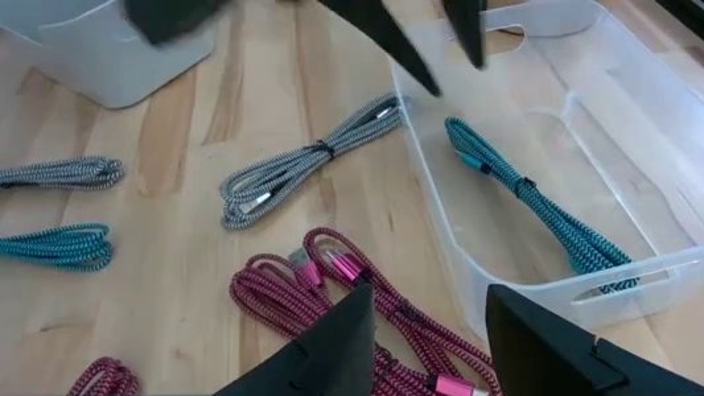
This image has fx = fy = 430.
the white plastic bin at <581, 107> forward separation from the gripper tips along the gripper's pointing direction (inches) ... 9.9
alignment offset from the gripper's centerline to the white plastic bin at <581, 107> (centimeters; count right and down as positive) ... (13.0, -3.3)
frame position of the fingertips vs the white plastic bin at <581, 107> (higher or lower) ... lower
